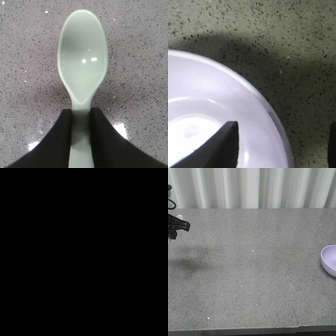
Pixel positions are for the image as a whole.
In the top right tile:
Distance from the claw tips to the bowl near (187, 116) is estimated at 8.1 cm.
